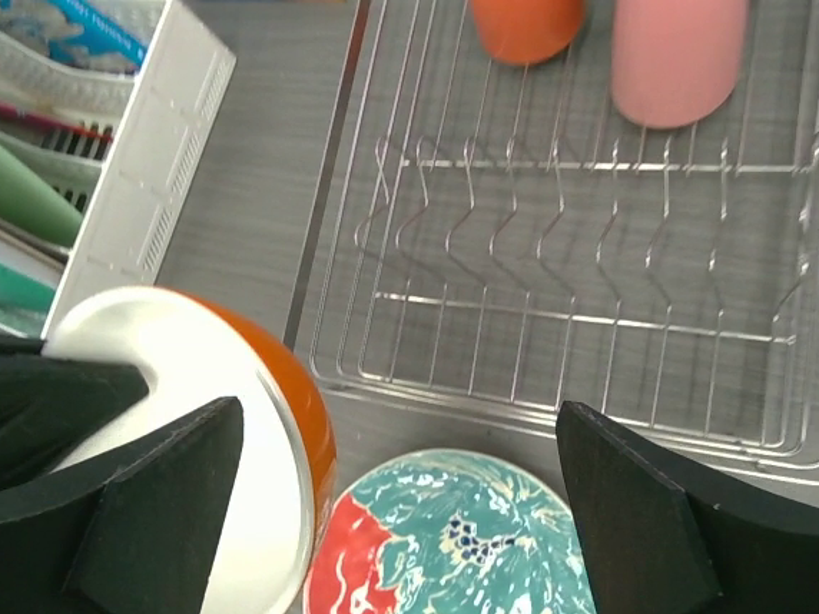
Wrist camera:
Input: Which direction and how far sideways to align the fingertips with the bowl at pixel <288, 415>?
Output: 2.9 cm to the left.
